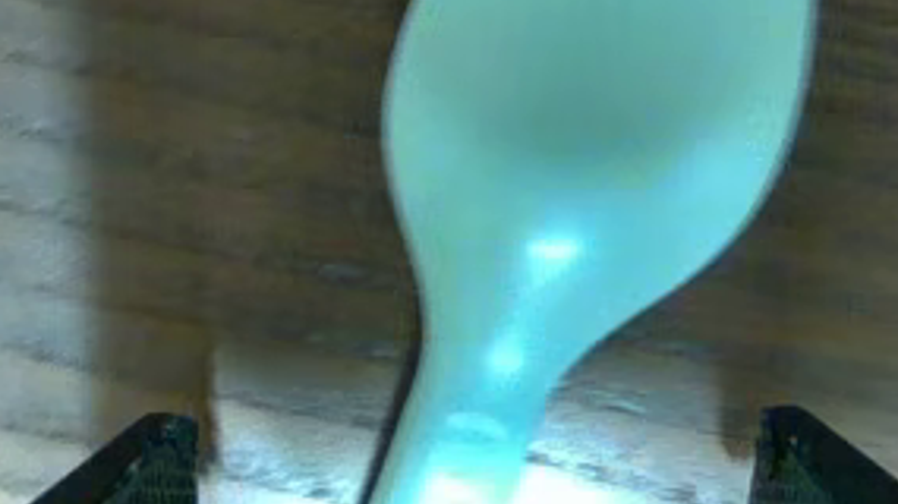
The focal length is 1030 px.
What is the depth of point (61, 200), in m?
0.095
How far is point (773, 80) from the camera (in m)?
0.088
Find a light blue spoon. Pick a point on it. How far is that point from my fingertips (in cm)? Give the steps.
Where the fingertips would meet: pixel (441, 465), depth ≈ 9.5 cm
Light blue spoon: pixel (609, 23), depth ≈ 8.6 cm
Forward = object depth − fingertip depth = 8.6 − 9.5 = -0.9 cm
Right of the fingertips ≈ 1.4 cm
Down from the fingertips ≈ -4.0 cm
Total distance = √(forward² + right² + down²) = √((-0.9)² + 1.4² + (-4.0)²) = 4.3 cm
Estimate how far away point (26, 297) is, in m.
0.097
